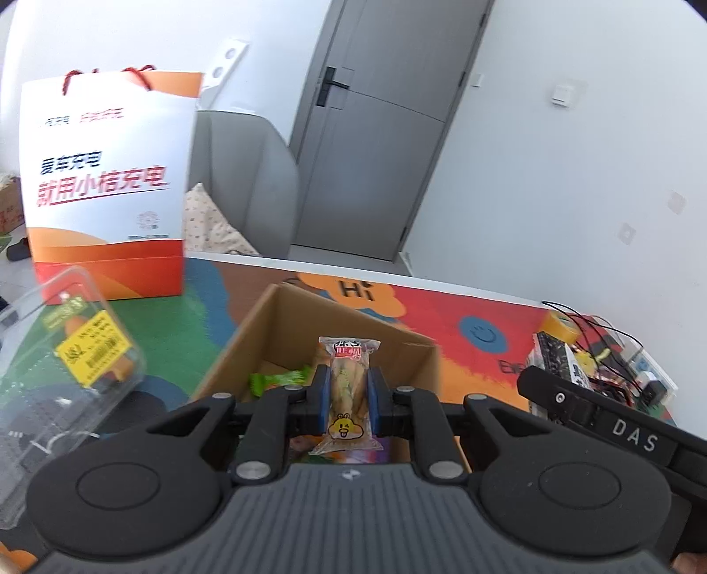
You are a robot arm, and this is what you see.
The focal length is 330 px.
the point at (119, 370)/the point at (140, 393) closer to camera: the point at (119, 370)
the point at (122, 109)/the point at (169, 248) closer to camera: the point at (122, 109)
the open cardboard box @ (248, 336)/the point at (154, 492) closer to camera: the point at (154, 492)
the point at (499, 322)/the orange-and-white paper bag @ (105, 186) closer to camera: the orange-and-white paper bag @ (105, 186)
measured depth of the point at (184, 146): 10.9 in
the open cardboard box @ (248, 336)–the orange-and-white paper bag @ (105, 186) distance: 8.9 in
range the point at (184, 146) to the point at (169, 248): 4.8 in
